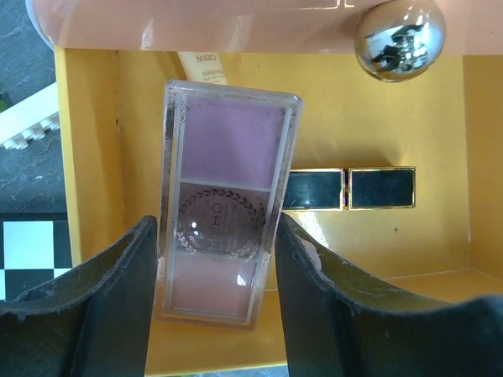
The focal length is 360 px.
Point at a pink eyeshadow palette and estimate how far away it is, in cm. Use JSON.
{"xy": [229, 124], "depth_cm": 12.2}
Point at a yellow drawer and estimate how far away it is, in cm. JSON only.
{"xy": [461, 243], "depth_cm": 21.7}
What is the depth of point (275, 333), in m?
0.154
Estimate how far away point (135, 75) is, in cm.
20.1
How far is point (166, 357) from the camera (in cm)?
14.6
